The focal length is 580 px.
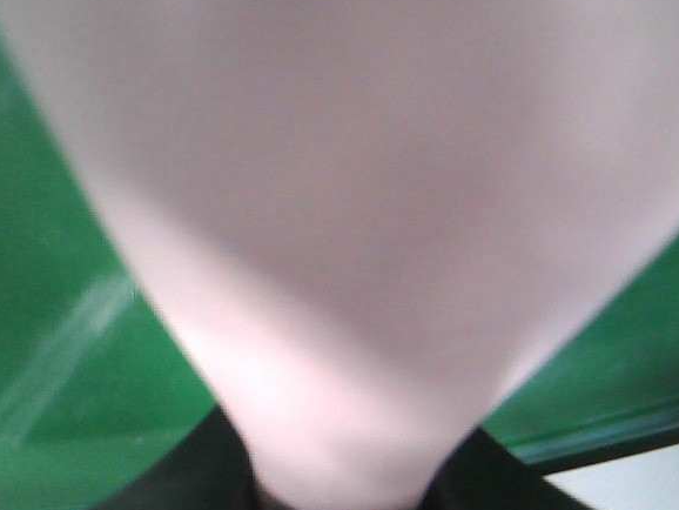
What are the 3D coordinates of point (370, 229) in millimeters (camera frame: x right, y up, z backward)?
(5, 4, -94)

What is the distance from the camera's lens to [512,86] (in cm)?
9.1

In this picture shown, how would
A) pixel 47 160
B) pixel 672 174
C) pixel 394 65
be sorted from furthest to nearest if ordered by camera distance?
pixel 47 160 > pixel 672 174 > pixel 394 65

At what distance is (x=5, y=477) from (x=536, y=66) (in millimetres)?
231

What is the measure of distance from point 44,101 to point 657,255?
0.150 m

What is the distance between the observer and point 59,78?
0.414ft

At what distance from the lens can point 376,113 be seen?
0.295 ft

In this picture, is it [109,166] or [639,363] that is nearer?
[109,166]

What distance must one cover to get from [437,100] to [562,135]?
0.069 feet

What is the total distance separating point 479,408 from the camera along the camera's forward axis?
0.157m

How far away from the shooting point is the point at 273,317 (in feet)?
0.312

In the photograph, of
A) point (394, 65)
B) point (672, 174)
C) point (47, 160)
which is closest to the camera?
point (394, 65)

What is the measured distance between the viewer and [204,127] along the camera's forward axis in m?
0.095

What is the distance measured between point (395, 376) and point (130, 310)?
108 millimetres

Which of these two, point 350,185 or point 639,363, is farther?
point 639,363

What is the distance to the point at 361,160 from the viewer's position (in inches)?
3.61

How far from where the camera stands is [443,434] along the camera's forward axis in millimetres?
84

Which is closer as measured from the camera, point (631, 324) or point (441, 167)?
point (441, 167)

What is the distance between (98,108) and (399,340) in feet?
0.273

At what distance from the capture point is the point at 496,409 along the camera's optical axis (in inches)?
6.95

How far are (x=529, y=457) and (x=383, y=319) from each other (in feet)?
0.429

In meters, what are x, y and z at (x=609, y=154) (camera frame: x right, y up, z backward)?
(0.045, 0.017, -0.099)

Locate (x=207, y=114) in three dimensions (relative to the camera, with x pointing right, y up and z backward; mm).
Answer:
(-21, 23, -95)
